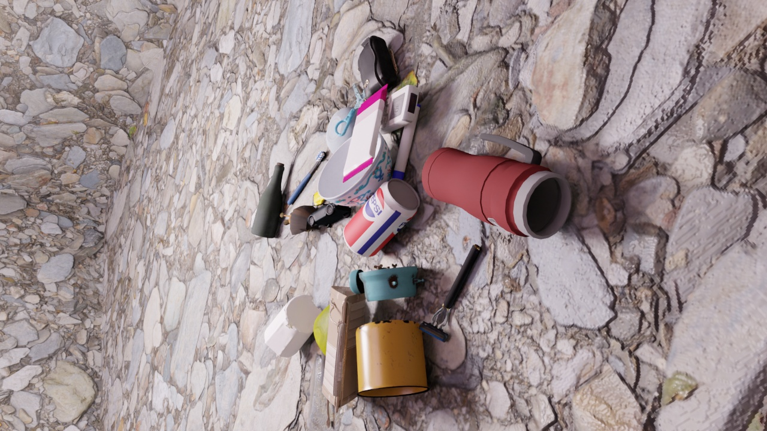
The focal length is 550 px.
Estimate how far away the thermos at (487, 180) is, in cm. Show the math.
Opposite edges: (428, 156), (569, 214)
Real size across the line of sight ≈ 19.1 cm
Size in the image = √((569 − 428)² + (214 − 156)²) = 152 px
Distance = focal length × real size / size in the image = 550 × 19.1 / 152 = 69.1 cm
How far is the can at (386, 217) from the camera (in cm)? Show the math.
Opposite edges: (411, 185), (351, 250)
Real size across the line of sight ≈ 14.2 cm
Size in the image = √((411 − 351)² + (250 − 185)²) = 88 px
Distance = focal length × real size / size in the image = 550 × 14.2 / 88 = 88.8 cm
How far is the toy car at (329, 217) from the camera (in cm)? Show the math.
Opposite edges: (309, 226), (346, 206)
Real size across the line of sight ≈ 8.1 cm
Size in the image = √((346 − 309)² + (226 − 206)²) = 42 px
Distance = focal length × real size / size in the image = 550 × 8.1 / 42 = 106.1 cm
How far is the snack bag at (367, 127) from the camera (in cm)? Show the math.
Opposite edges: (386, 85), (343, 182)
Real size across the line of sight ≈ 17.4 cm
Size in the image = √((386 − 343)² + (182 − 85)²) = 106 px
Distance = focal length × real size / size in the image = 550 × 17.4 / 106 = 90.3 cm
